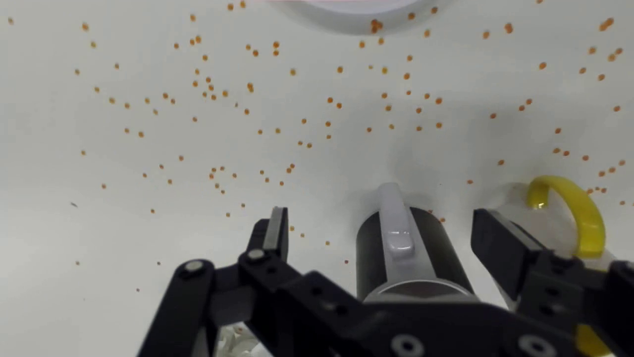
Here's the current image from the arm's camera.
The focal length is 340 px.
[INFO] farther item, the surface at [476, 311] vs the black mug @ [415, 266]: the black mug @ [415, 266]
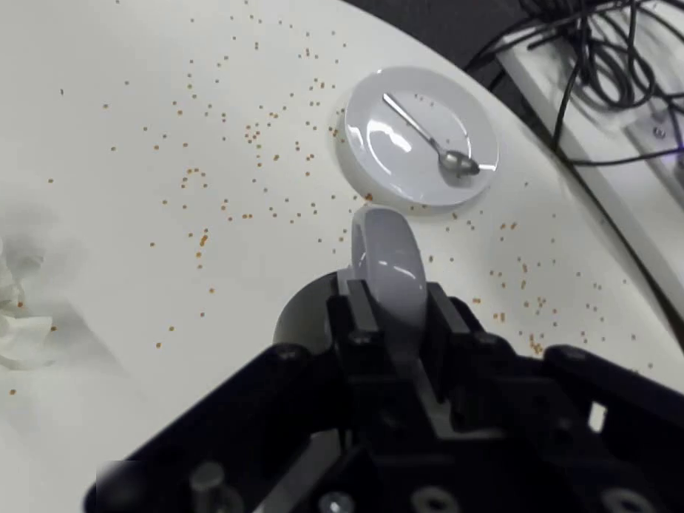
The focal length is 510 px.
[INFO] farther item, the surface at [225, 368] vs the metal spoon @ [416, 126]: the metal spoon @ [416, 126]
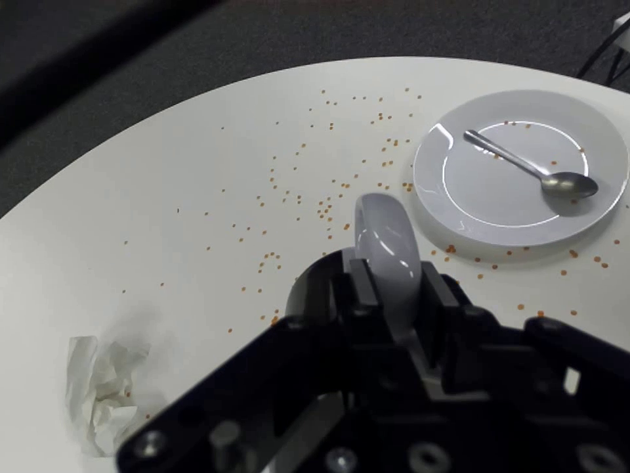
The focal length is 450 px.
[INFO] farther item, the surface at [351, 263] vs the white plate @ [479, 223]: the white plate @ [479, 223]
